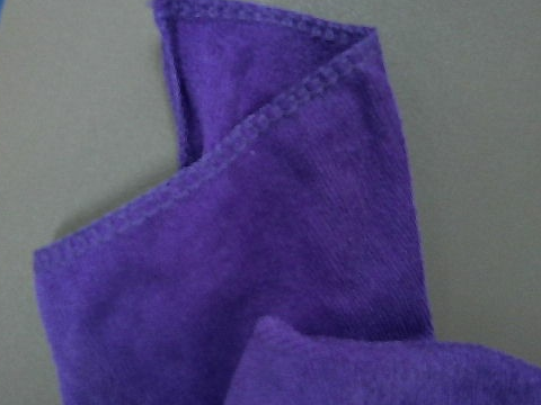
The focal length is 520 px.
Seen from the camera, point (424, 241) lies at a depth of 6.1 in.
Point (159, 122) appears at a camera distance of 5.9 in.
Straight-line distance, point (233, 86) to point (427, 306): 3.2 in.
